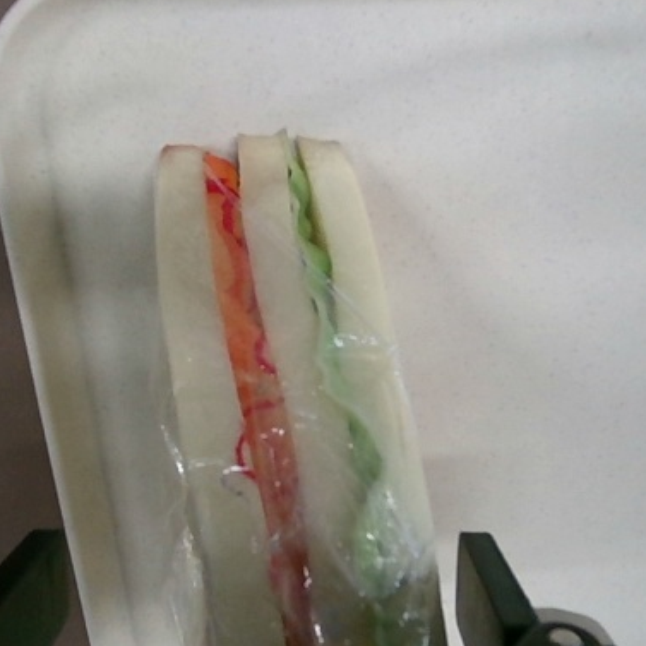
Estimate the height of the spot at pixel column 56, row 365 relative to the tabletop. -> around 0.0 cm
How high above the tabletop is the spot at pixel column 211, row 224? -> around 2.8 cm
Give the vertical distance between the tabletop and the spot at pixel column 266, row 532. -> around 6.9 cm
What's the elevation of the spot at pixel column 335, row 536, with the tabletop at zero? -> around 6.8 cm
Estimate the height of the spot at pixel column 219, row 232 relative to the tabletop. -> around 2.9 cm
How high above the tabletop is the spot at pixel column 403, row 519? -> around 6.4 cm
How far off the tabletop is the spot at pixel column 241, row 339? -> around 4.6 cm
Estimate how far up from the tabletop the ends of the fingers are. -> around 4.0 cm
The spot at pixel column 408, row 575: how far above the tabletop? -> around 7.0 cm
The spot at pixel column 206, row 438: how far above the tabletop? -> around 5.9 cm
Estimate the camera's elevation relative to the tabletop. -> around 17.8 cm
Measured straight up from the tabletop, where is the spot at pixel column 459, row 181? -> around 0.0 cm
